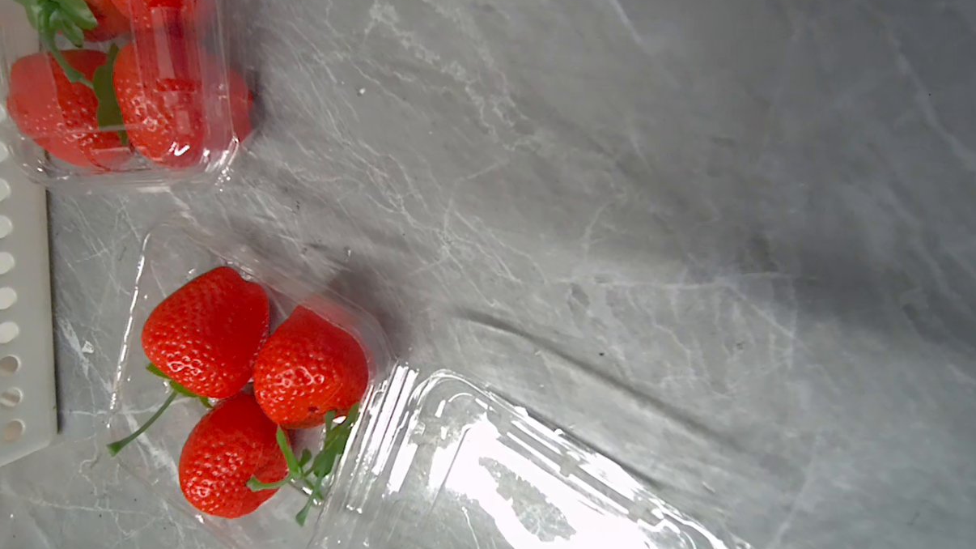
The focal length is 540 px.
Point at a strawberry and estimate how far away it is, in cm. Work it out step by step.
Location: (309, 370)
Endpoints: (270, 418), (347, 332)
Size in pixels = sqrt((347 - 270)^2 + (418 - 332)^2) = 115 px
Real size: about 3.6 cm
Depth = focal length * real size / size in pixels = 540 * 3.6 / 115 = 16.9 cm
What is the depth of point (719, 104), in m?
0.147
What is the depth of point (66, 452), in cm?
27.9
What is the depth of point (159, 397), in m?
0.247
